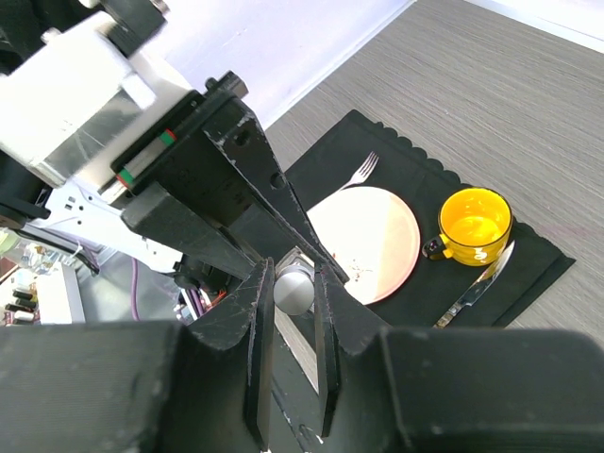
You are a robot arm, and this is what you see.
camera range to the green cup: No green cup visible
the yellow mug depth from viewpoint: 21.5 inches
